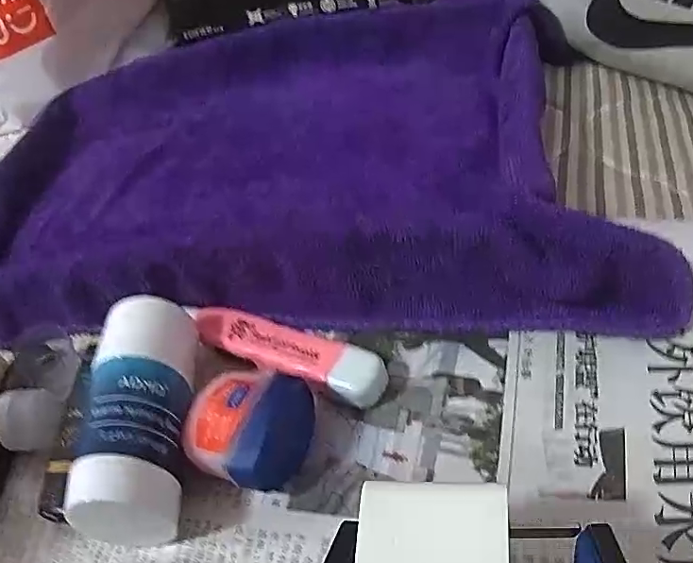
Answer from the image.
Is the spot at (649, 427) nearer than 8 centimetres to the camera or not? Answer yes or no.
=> No
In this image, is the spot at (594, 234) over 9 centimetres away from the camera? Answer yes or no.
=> Yes
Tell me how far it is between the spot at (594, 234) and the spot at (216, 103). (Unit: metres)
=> That's roughly 0.273 metres.
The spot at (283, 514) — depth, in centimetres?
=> 15.9 centimetres.
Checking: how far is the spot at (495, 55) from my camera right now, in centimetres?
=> Depth: 28.3 centimetres.
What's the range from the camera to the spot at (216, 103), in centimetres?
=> Looks like 35.7 centimetres.
